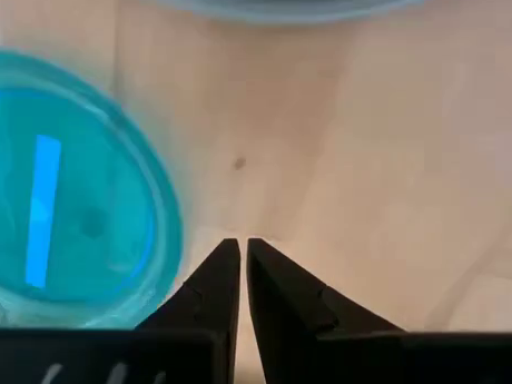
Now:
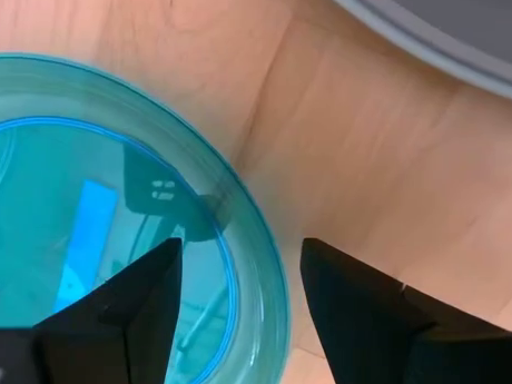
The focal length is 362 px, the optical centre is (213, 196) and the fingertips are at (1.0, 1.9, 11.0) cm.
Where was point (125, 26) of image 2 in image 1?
[16, 14]
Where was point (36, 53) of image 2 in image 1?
out of view
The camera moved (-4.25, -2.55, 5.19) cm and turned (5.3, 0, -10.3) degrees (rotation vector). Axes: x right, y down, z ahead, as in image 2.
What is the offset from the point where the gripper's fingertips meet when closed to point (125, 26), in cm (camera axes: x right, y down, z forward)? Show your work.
Match in image 1: (16, 14)
Lens distortion: small
With the camera's turn undone = (16, 14) rotated by (-5.3, 0, 10.3) degrees = (56, 24)
Disparity in x = 56 − 125 = -69 px
Pixels from centre = 56 − 213 = -157 px
Depth = (focal length × move right − pixels from centre × move ahead) / disparity = (362 × (-4.25) − (-157) × 5.19) / (-69) = (-1538.5 − (-814.83)) / (-69) = -723.67 / (-69) = 10.5 cm
Right of the camera = (x − centre x) × depth / focal length = (125 − 213) × 10.5 / 362 = -2.6 cm
Down from the camera = (y − centre y) × depth / focal length = (26 − 196) × 10.5 / 362 = -4.9 cm
From the fingertips = (right, down, depth) − fingertips = (-2.6, -4.9, 10.5) − (1.0, 1.9, 11.0) = (-3.6, -6.8, -0.5) cm
Is that point where the fingertips would close? no
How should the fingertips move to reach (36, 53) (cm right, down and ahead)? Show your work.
Match in image 1: out of view, so can't triangulate
Depth by eye ≈ 10.7 cm
Right of the camera = (x − centre x) × depth / focal length = (36 − 213) × 10.7 / 362 = -5.2 cm
Down from the camera = (y − centre y) × depth / focal length = (53 − 196) × 10.7 / 362 = -4.2 cm
From the fingertips = (right, down, depth) − fingertips = (-5.2, -4.2, 10.7) − (1.0, 1.9, 11.0) = (-6.2, -6.1, -0.3) cm
Is that point where the fingertips would close? no
